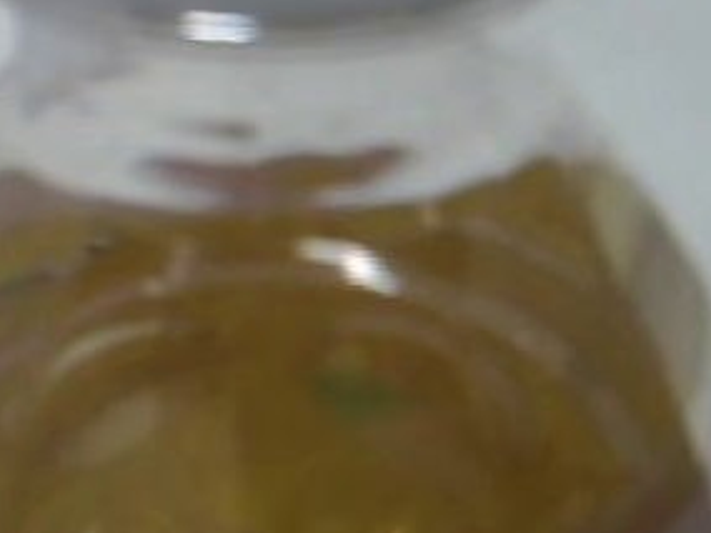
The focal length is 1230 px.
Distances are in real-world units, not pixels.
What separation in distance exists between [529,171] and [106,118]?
155mm

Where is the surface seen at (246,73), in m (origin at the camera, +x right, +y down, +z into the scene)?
(-0.038, -0.067, 0.429)

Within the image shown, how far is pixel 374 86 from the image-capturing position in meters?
0.41

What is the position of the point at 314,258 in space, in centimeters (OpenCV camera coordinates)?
(-1.2, -0.2, 35.1)

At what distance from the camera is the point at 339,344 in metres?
0.33

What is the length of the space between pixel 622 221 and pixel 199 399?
12.2 centimetres

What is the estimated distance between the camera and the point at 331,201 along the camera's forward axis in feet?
1.21

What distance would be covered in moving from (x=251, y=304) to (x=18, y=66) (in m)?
0.18

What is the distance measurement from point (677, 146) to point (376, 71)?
106mm

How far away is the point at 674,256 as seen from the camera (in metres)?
0.33

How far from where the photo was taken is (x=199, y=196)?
38.3 centimetres

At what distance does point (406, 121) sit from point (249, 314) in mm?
90

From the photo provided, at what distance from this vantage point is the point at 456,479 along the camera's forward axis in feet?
0.95

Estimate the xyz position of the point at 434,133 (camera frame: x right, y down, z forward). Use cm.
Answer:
(2.4, -4.1, 38.4)

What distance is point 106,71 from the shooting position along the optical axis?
450 mm

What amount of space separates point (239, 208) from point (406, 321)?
0.248ft

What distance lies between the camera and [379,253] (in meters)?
0.35

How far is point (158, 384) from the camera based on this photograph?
0.33 meters
